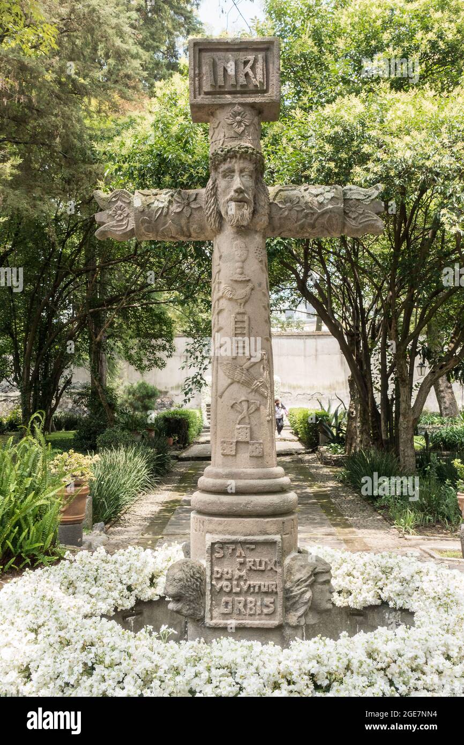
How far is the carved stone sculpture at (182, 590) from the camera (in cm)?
362.5
